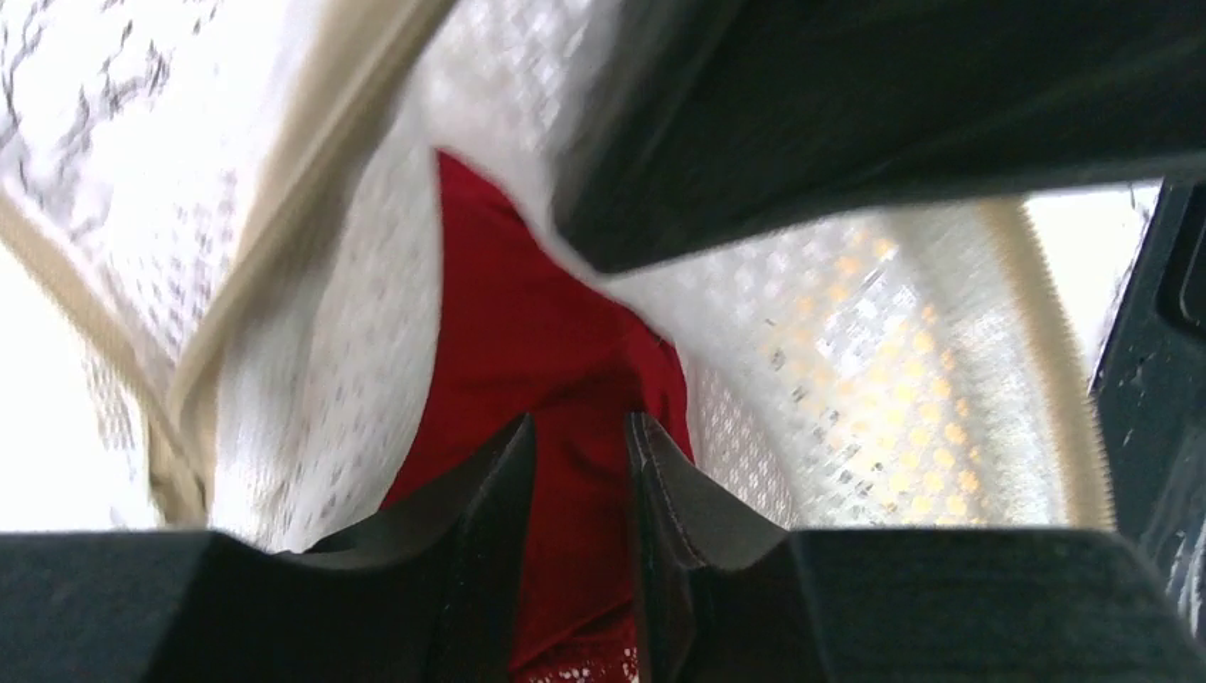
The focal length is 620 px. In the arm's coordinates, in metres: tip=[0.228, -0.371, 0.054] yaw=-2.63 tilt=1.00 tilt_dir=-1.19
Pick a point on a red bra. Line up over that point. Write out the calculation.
Red bra: pixel (548, 327)
Going straight down, the gripper lands at: (560, 424)
Gap right in the image ≈ -0.004 m
Gap up in the image ≈ 0.028 m
Image right, in the arm's axes = (cos(yaw), sin(yaw)) = (cos(-2.63), sin(-2.63)) = (-0.872, -0.490)
Image up, in the arm's axes = (-sin(yaw), cos(yaw)) = (0.490, -0.872)
Move = gap right × image right + gap up × image up = -0.004 × (-0.872, -0.490) + 0.028 × (0.490, -0.872) = (0.017, -0.022) m
Goal = tip + move = (0.228, -0.371) + (0.017, -0.022) = (0.245, -0.393) m
Length of the move = √(0.017² + (-0.022)²) = 0.028 m
Already lined up (within 0.02 m)? 0.028 ≥ 0.02, so no
